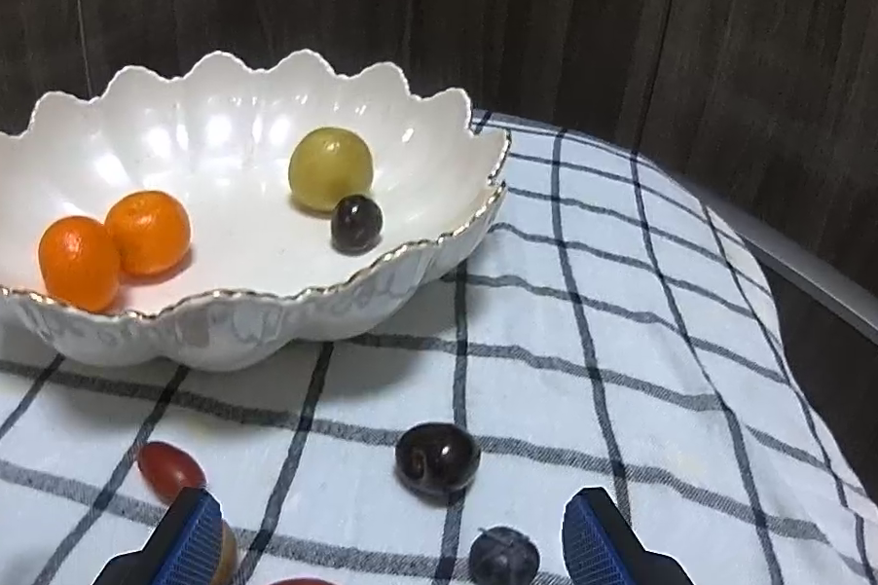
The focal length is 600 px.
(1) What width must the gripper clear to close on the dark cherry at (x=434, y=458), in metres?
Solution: 0.028 metres
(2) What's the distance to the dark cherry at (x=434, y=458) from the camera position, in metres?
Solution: 0.189 metres
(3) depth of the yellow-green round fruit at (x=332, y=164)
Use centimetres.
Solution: 30.7 centimetres
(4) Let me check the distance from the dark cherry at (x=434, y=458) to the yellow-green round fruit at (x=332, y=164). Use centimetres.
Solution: 18.0 centimetres
